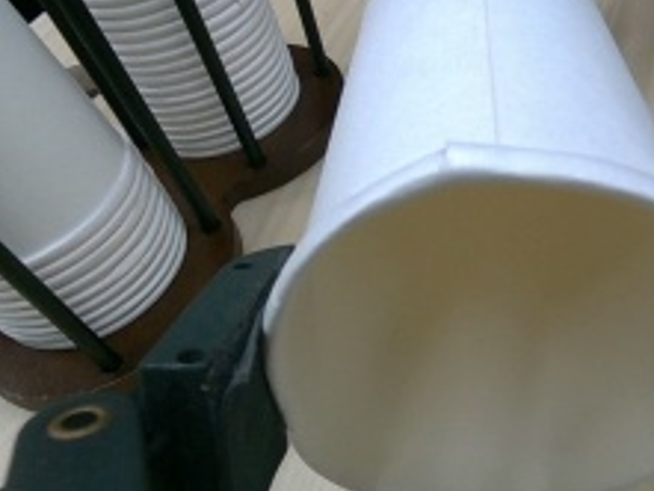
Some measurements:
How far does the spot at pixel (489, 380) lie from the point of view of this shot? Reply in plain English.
Close to 2.9 in.
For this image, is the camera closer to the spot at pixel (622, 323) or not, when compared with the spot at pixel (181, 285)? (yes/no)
yes
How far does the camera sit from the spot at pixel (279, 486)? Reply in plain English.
Looks like 7.9 in.
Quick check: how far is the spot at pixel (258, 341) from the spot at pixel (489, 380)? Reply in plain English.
Estimated: 1.1 in.
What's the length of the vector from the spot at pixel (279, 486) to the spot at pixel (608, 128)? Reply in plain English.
Roughly 6.6 in in a straight line.
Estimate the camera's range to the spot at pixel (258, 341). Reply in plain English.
The depth is 3.0 in.
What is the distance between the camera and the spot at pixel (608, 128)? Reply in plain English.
Approximately 2.5 in.
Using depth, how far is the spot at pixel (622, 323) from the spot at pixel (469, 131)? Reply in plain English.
It's about 1.1 in.
